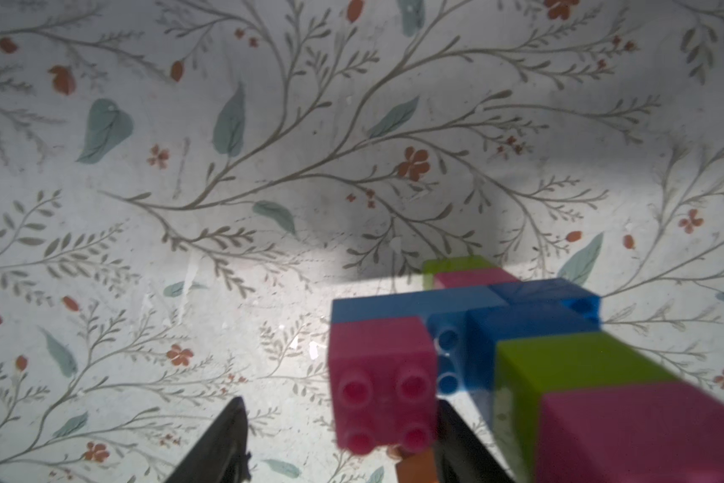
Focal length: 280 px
Grasp planning: width of the pink lego brick @ x=383, y=360 (mm)?
Answer: 29 mm
